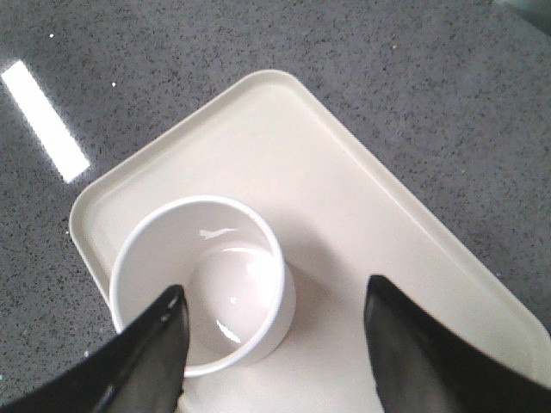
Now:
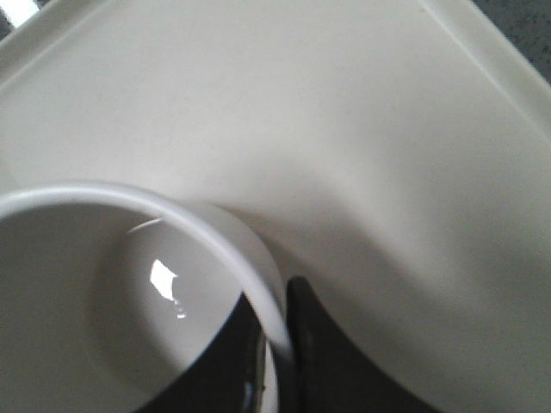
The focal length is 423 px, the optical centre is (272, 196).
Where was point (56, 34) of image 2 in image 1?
[143, 163]
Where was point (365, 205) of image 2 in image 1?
[316, 254]
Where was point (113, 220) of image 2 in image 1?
[177, 256]
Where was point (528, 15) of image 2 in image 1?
[400, 154]
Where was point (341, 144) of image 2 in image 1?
[302, 221]
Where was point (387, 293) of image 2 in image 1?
[329, 305]
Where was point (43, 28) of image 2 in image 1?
[137, 160]
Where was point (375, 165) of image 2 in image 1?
[321, 232]
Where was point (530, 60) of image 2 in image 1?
[402, 176]
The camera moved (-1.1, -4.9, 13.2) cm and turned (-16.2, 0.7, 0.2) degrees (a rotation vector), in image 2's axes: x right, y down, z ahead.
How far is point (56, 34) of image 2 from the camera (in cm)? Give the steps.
In image 1: (143, 163)
Lens distortion: small
Without the rotation = (143, 163) rotated by (16.2, -0.7, -0.2) degrees = (128, 37)
Parallax in x = 128 - 56 = 72 px
Pixels from centre = 128 - 272 = -144 px
Depth = (focal length * move right - pixels from centre * move ahead) / parallax = (423 * (-1.1) - (-144) * 13.2) / 72 = (-465.3 - (-1900.8)) / 72 = 1435.5 / 72 = 19.9 cm
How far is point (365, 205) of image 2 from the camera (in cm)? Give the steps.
In image 1: (316, 254)
Lens distortion: small
Without the rotation = (316, 254) rotated by (16.2, -0.7, -0.2) degrees = (311, 133)
Parallax in y = 133 - 205 = -72 px
Pixels from centre = 133 - 196 = -63 px
Depth = (focal length * move down - pixels from centre * move ahead) / parallax = (423 * (-4.9) - (-63) * 13.2) / (-72) = (-2072.7 - (-831.6)) / (-72) = -1241.1 / (-72) = 17.2 cm
